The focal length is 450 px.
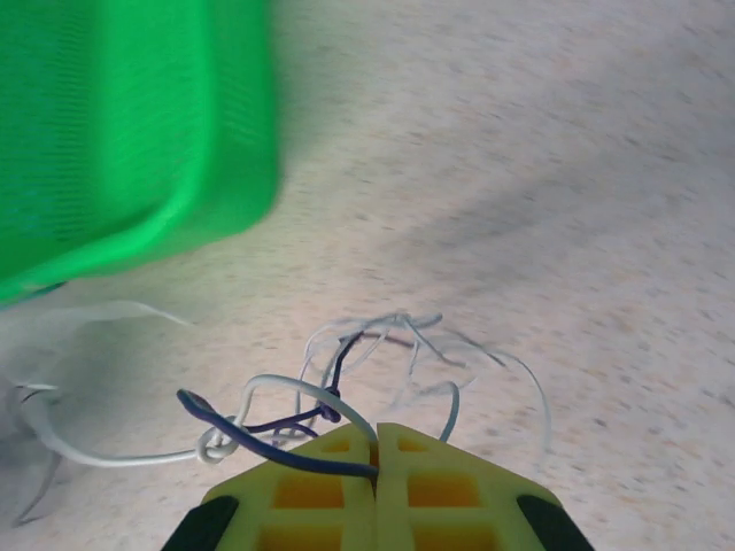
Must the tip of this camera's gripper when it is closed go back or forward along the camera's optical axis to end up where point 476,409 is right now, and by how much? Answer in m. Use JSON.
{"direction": "forward", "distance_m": 0.137}

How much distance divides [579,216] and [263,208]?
0.629 feet

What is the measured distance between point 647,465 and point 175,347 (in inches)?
11.99

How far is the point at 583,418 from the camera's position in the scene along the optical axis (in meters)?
0.207

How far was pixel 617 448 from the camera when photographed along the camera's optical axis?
7.83 inches

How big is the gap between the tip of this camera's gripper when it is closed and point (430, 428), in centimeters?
15.6

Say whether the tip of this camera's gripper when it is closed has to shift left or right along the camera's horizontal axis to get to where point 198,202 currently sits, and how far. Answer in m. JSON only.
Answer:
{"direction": "left", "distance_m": 0.084}

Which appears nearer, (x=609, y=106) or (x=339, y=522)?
(x=339, y=522)

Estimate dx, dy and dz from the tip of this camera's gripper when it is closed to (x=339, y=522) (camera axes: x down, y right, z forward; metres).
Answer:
(-0.003, -0.005, -0.035)

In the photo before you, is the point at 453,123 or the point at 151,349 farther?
the point at 151,349

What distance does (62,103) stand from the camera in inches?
15.38

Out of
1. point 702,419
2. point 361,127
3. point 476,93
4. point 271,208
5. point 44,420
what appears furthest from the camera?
point 44,420

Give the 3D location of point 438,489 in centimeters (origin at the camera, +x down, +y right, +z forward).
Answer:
(3.4, 1.1, 7.2)

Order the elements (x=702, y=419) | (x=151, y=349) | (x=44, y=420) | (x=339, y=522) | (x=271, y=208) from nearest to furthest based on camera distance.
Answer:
(x=339, y=522) < (x=702, y=419) < (x=271, y=208) < (x=151, y=349) < (x=44, y=420)

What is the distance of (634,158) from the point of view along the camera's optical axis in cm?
21.1

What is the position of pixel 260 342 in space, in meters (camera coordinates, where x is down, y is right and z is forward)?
(0.042, -0.073, 0.300)

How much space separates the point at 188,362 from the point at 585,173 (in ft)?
0.935

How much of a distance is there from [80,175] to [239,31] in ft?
0.707

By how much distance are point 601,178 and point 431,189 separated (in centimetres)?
8.7

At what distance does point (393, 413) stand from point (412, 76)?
20.1 centimetres

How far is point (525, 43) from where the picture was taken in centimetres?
24.4

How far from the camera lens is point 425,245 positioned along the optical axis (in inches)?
10.04

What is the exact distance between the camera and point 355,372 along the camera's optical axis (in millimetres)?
265

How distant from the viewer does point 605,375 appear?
0.205m

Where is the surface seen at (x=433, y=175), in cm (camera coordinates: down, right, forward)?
(-6.0, 3.7, 25.8)

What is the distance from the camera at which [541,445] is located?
21.3 cm

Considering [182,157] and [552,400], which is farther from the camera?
[182,157]
